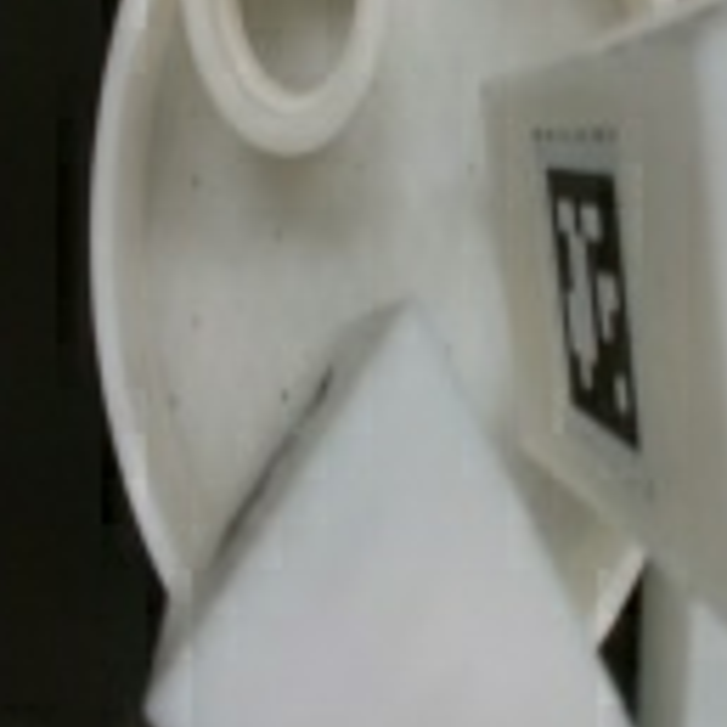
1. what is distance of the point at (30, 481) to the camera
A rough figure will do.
Approximately 0.18 meters
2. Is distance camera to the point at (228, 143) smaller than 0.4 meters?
Yes
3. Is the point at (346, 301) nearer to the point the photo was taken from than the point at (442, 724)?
No
